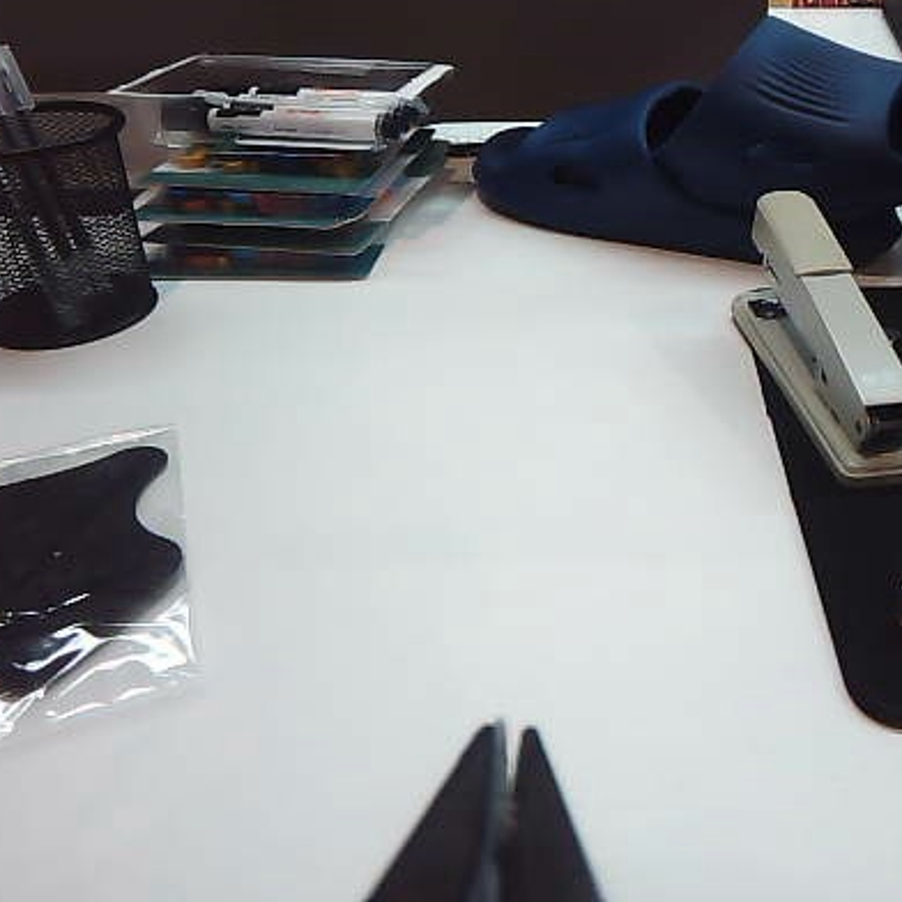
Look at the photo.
From the end effector fingertips to the mask @ (17,569) it is three hundred thirty millimetres.
